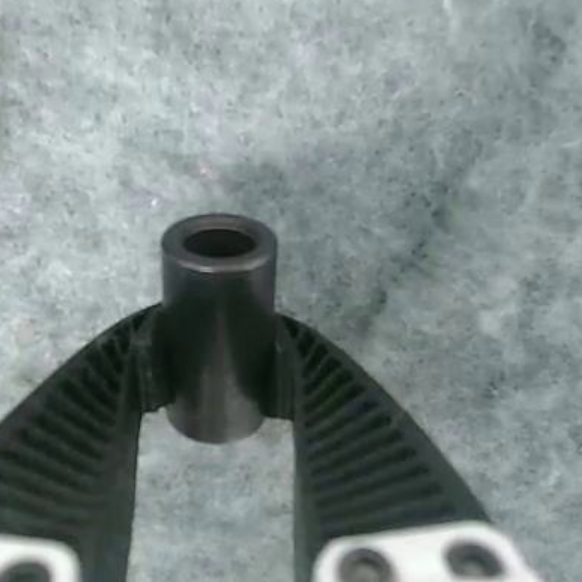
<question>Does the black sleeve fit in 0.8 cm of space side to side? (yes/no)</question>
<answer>no</answer>
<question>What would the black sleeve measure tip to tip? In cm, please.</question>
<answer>4.0 cm</answer>
